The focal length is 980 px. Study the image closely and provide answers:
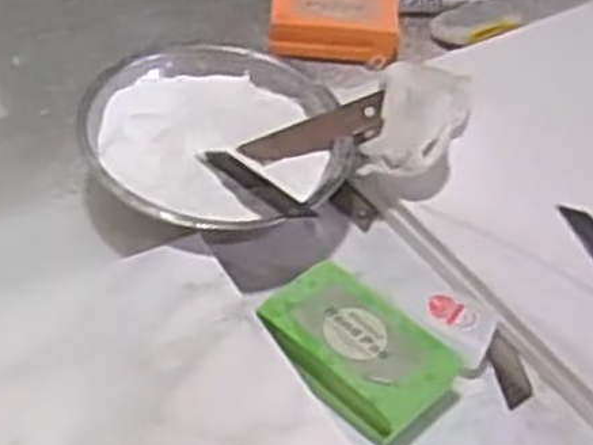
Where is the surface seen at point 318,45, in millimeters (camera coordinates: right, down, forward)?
(14, -130, 739)

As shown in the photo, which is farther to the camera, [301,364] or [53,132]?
[53,132]

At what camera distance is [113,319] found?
0.519 m

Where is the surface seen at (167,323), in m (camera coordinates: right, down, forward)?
(-0.069, 0.054, 0.519)

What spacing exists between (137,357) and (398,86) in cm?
26.7

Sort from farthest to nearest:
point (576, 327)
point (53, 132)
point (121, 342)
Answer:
point (53, 132) > point (576, 327) > point (121, 342)

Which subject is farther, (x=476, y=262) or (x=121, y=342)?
(x=476, y=262)

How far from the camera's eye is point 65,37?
0.736 m

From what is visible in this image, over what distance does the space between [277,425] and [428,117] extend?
22.5cm

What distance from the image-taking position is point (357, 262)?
24.45 inches

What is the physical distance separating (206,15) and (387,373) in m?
0.368

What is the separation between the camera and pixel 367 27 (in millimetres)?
736

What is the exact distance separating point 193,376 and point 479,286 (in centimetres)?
18.6

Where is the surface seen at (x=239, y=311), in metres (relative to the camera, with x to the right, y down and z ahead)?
(-0.032, 0.048, 0.538)

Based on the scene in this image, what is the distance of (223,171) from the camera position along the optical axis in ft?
1.970

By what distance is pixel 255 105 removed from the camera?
652 mm

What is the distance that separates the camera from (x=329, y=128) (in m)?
0.620

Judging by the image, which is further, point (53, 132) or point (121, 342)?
point (53, 132)

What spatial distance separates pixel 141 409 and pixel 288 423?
7.3cm

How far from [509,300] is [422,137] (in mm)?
106

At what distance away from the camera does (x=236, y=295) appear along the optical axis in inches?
21.48

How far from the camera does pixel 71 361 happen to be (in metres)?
0.490

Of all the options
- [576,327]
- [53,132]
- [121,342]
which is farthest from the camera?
[53,132]
